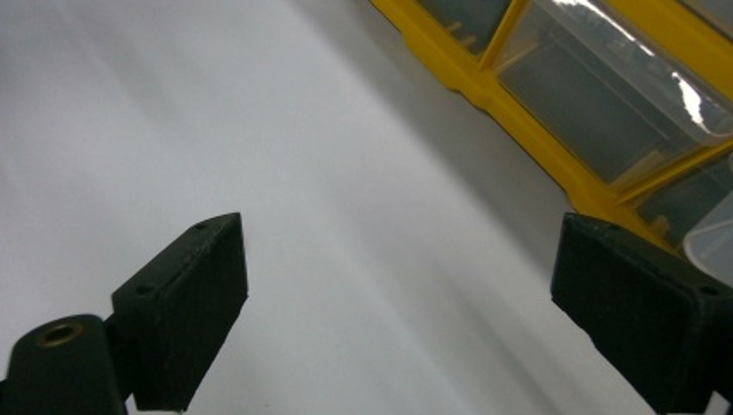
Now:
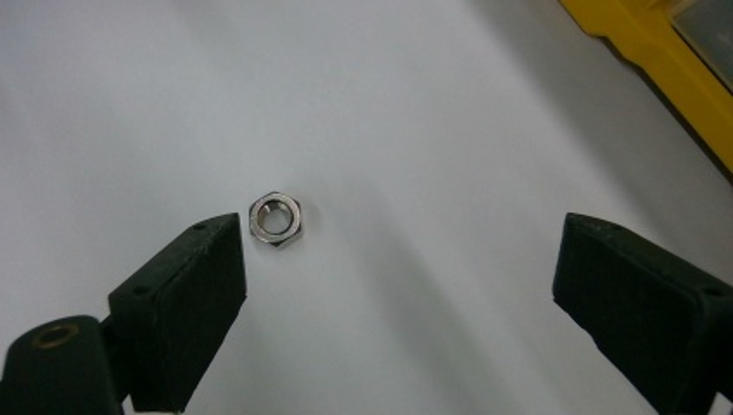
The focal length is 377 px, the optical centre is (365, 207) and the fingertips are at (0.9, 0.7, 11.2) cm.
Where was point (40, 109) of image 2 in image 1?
[31, 181]
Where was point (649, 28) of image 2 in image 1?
[482, 85]
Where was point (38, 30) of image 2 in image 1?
[28, 121]
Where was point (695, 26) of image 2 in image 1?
[511, 82]
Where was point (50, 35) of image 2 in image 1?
[37, 124]
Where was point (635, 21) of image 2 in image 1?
[472, 80]
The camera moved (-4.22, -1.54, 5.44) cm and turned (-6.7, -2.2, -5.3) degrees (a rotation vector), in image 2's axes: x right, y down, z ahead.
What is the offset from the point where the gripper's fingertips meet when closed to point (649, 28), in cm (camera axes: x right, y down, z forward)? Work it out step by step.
Same point in image 1: (482, 85)
Lens distortion: small
With the camera's turn undone = (482, 85) rotated by (6.7, 2.2, 5.3) degrees = (517, 45)
Shift in x = 517 - 649 = -132 px
Pixels from centre = 517 - 365 = 152 px
Depth = (focal length · move right - pixels from centre · move ahead) / shift = (377 · (-4.22) - 152 · 5.44) / (-132) = (-1590.94 - 826.88) / (-132) = -2417.82 / (-132) = 18.3 cm
Right of the camera ≈ 13.9 cm
Down from the camera ≈ -8.8 cm
Offset = (right, down, depth) - fingertips = (13.9, -8.8, 18.3) - (0.9, 0.7, 11.2) = (13.0, -9.5, 7.1) cm
If I closed now, would that point be between the fingertips? no
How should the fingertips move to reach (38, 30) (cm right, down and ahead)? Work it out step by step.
Same point in image 1: (28, 121)
Lens distortion: small
With the camera's turn undone = (28, 121) rotated by (6.7, 2.2, 5.3) degrees = (52, 46)
Shift in y = 46 - 30 = 16 px
Pixels from centre = 46 - 207 = -161 px
Depth = (focal length · move down - pixels from centre · move ahead) / shift = (377 · (-1.54) - (-161) · 5.44) / 16 = (-580.58 - (-875.84)) / 16 = 295.26 / 16 = 18.5 cm
Right of the camera ≈ -16.2 cm
Down from the camera ≈ -8.7 cm
Offset = (right, down, depth) - fingertips = (-16.2, -8.7, 18.5) - (0.9, 0.7, 11.2) = (-17.1, -9.4, 7.3) cm
If I closed now, would that point be between the fingertips? no
